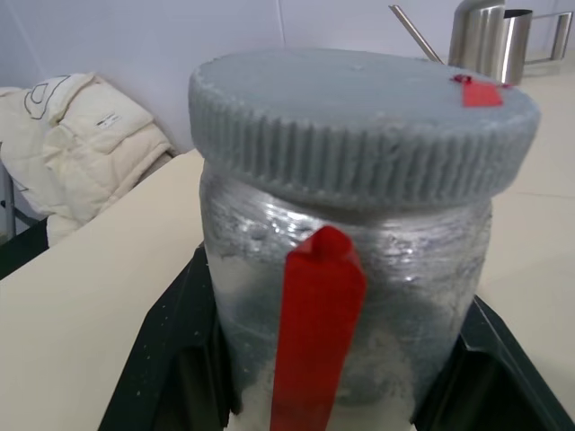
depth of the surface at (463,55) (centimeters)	42
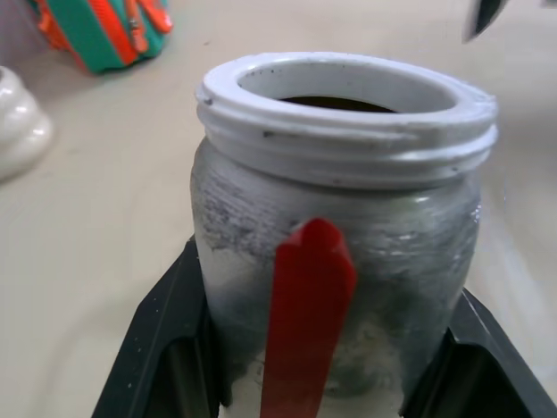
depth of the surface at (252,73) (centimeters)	6
